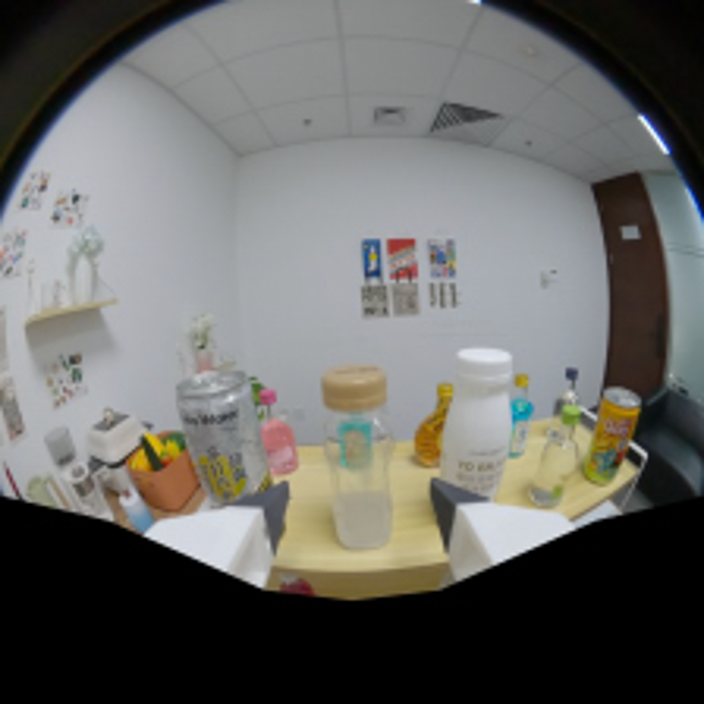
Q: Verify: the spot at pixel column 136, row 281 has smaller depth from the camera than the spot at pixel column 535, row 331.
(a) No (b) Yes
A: (b)
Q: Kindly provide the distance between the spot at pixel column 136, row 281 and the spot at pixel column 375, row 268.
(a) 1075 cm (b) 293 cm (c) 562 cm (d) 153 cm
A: (d)
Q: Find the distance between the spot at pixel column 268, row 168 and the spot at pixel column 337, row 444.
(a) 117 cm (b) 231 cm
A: (b)
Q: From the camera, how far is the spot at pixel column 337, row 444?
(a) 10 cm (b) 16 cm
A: (b)
